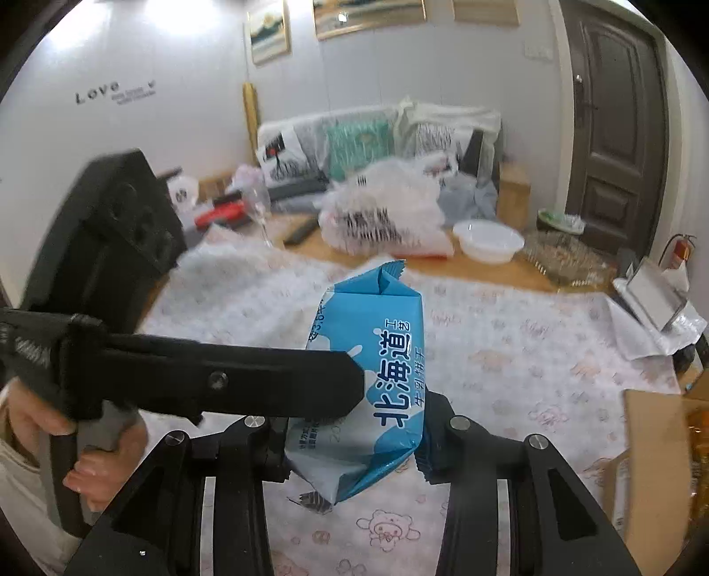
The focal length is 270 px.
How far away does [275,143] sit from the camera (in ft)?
5.628

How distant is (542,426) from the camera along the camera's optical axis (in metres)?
0.199

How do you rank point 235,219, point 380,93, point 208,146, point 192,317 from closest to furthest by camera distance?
point 192,317
point 235,219
point 380,93
point 208,146

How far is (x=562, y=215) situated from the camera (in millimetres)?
1106

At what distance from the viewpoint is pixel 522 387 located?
24.0 cm

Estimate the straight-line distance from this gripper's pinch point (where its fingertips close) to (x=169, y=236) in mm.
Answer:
141

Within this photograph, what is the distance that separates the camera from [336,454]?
7.1 cm

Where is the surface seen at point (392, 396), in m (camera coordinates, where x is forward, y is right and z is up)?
(0.079, 0.012, -0.029)

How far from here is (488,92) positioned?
108.2cm

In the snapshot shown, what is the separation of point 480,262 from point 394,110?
1388 millimetres

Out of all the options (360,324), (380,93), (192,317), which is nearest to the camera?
(360,324)

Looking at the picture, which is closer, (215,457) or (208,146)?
(215,457)

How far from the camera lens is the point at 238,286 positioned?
17.52 inches

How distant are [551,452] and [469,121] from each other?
162.5 cm

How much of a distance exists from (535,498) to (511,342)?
28.9 centimetres

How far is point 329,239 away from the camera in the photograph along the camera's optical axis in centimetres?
49.6

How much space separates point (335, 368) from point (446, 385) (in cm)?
22.2

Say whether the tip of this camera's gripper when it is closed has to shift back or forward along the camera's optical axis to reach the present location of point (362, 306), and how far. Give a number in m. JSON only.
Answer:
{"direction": "back", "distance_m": 0.028}

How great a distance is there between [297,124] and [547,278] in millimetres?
1916

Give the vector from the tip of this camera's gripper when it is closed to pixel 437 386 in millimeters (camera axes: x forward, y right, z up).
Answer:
(131, 84, -50)

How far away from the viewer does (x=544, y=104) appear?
0.955m

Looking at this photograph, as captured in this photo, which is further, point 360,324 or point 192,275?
point 192,275

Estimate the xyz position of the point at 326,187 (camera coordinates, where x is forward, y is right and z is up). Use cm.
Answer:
(145.6, -15.3, 65.4)

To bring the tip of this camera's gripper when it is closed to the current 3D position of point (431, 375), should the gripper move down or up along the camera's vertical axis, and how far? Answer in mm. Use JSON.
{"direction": "down", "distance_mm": 41}

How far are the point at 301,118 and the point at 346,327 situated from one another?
2.097m

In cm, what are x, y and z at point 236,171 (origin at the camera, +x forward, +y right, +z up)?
(176.2, -88.7, 98.6)

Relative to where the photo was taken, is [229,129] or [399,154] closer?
[399,154]
